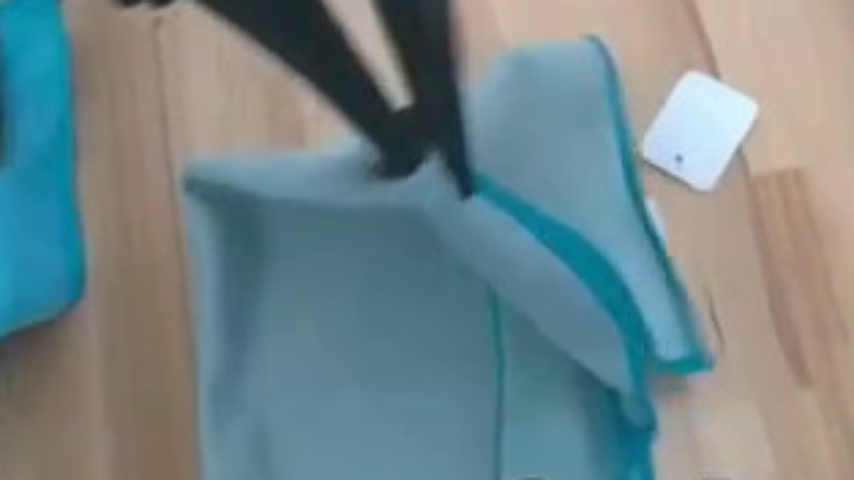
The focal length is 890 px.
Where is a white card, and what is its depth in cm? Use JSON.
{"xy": [702, 126], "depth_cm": 36.8}
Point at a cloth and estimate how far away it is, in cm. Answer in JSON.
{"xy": [440, 331], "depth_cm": 33.8}
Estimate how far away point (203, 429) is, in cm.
32.4
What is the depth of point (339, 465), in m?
0.323
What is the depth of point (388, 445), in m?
0.325
